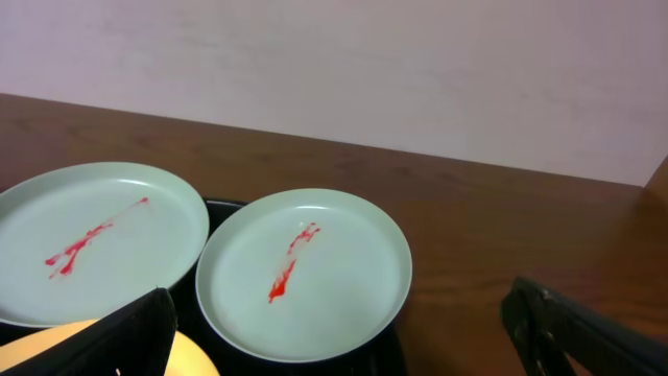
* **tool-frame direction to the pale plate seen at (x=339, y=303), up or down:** Down.
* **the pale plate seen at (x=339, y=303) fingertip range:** 190 mm.
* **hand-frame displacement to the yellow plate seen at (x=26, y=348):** Left: 193 mm / down: 111 mm / forward: 78 mm.
